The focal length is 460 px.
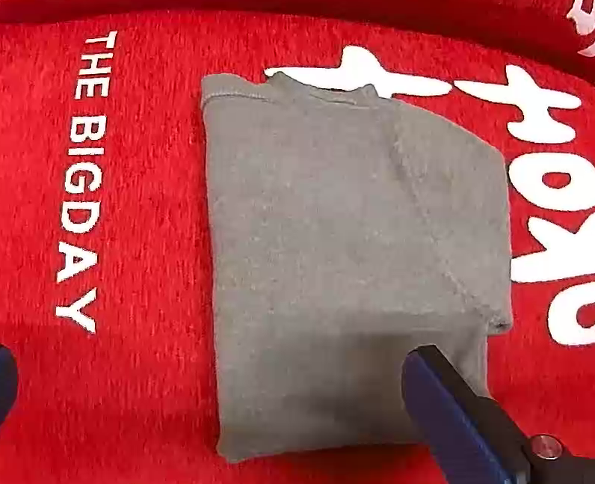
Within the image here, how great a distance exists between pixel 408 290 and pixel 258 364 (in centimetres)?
14.1

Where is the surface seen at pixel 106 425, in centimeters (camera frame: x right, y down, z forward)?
(-16.7, 17.2, 37.2)

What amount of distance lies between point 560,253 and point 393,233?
0.821 feet

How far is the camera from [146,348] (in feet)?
1.295

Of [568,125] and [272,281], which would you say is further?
[568,125]

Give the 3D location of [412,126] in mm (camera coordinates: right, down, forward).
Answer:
(117, -111, 438)

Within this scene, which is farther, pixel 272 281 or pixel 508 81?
pixel 508 81

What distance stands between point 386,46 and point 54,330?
19.44 inches

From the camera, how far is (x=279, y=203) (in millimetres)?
389

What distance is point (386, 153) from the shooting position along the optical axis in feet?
1.385

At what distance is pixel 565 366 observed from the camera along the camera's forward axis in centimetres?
45.2

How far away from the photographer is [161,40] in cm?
49.2

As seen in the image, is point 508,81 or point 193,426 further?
point 508,81

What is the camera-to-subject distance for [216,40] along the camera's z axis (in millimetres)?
498

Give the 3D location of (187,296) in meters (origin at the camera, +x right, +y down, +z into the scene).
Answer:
(-0.100, 0.051, 0.410)

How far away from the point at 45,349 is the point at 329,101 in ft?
1.201

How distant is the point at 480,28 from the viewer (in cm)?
51.9

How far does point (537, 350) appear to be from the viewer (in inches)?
17.75

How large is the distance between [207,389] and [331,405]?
0.111 metres

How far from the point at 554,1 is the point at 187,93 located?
474 millimetres

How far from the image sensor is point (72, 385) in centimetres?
37.7
